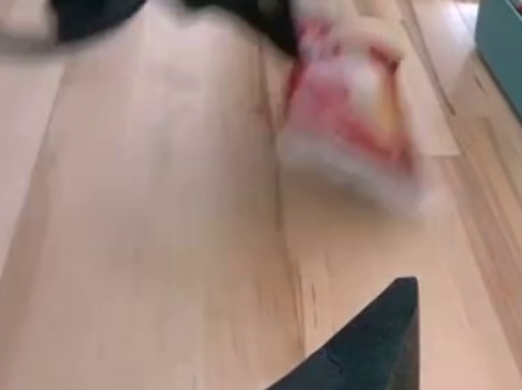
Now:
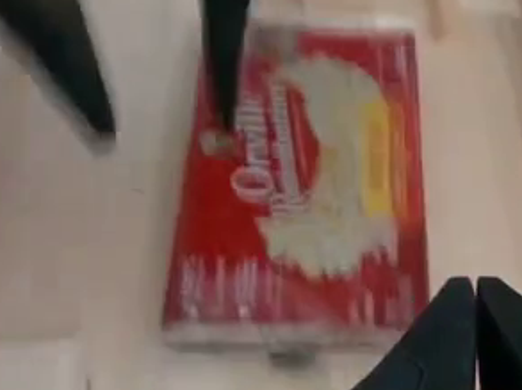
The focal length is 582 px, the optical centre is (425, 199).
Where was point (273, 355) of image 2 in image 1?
out of view
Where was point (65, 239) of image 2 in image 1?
[81, 356]
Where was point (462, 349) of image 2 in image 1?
on the gripper
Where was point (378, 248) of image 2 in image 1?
hidden
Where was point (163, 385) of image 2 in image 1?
out of view
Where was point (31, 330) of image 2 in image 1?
out of view
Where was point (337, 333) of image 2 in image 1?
out of view
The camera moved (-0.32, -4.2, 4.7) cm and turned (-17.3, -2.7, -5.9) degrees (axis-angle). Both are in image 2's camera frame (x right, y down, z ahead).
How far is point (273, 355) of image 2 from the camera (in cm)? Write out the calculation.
Match in image 1: out of view, so can't triangulate
Depth by eye: about 22.8 cm
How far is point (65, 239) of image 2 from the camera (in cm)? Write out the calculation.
Match in image 1: (81, 356)
Lens distortion: small
With the camera's turn undone = (81, 356) rotated by (17.3, 2.7, 5.9) degrees = (120, 143)
Parallax in y = 143 - 239 = -96 px
Pixels from centre = 143 - 199 = -56 px
Depth = (focal length * move down - pixels from centre * move ahead) / parallax = (582 * (-4.2) - (-56) * 4.7) / (-96) = (-2444.4 - (-263.2)) / (-96) = -2181.2 / (-96) = 22.7 cm
